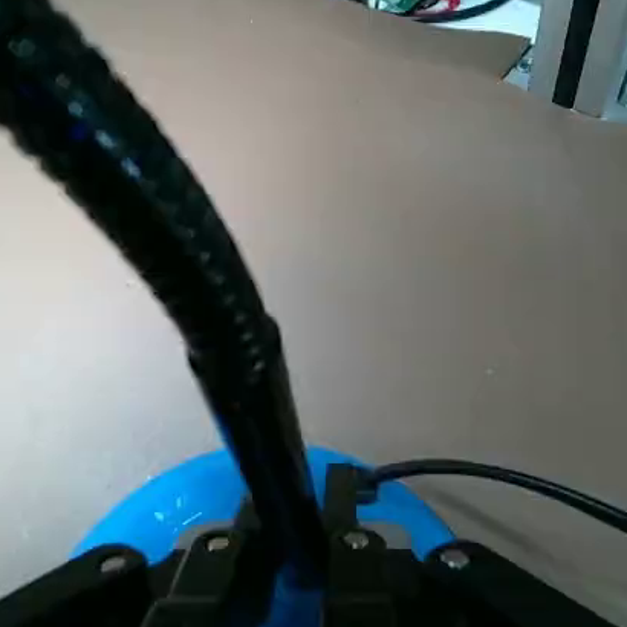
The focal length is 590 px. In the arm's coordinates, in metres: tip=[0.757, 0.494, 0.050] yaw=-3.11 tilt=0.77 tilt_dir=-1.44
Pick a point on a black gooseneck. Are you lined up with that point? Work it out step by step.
Black gooseneck: pixel (153, 217)
Going straight down, the gripper lands at: (325, 530)
Gap right in the image ≈ 0.005 m (measured parallel to the ground, though from here the point appears left of the landing spot)
Gap up in the image ≈ -0.014 m (measured parallel to the ground, though from here the point appears above the landing spot)
Image right, in the arm's axes = (cos(yaw), sin(yaw)) = (cos(-3.11), sin(-3.11)) = (-1.000, -0.032)
Image up, in the arm's axes = (-sin(yaw), cos(yaw)) = (0.032, -1.000)
Move = gap right · image right + gap up · image up = 0.005 · (-1.000, -0.032) + (-0.014) · (0.032, -1.000) = (-0.005, 0.014) m
New position = tip + move = (0.757, 0.494) + (-0.005, 0.014) = (0.752, 0.508) m
Length of the move = √((-0.005)² + 0.014²) = 0.015 m
Lined up (within 0.02 m)? 0.015 < 0.02, so yes
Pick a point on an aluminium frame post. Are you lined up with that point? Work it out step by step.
Aluminium frame post: pixel (597, 6)
Going straight down, the gripper lands at: (325, 530)
Gap right in the image ≈ 0.116 m
Gap up in the image ≈ 0.179 m
Image right, in the arm's axes = (cos(yaw), sin(yaw)) = (cos(-3.11), sin(-3.11)) = (-1.000, -0.032)
Image up, in the arm's axes = (-sin(yaw), cos(yaw)) = (0.032, -1.000)
Move = gap right · image right + gap up · image up = 0.116 · (-1.000, -0.032) + 0.179 · (0.032, -1.000) = (-0.110, -0.183) m
New position = tip + move = (0.757, 0.494) + (-0.110, -0.183) = (0.647, 0.311) m
Length of the move = √((-0.110)² + (-0.183)²) = 0.214 m
Lined up (within 0.02 m)? 0.214 ≥ 0.02, so no
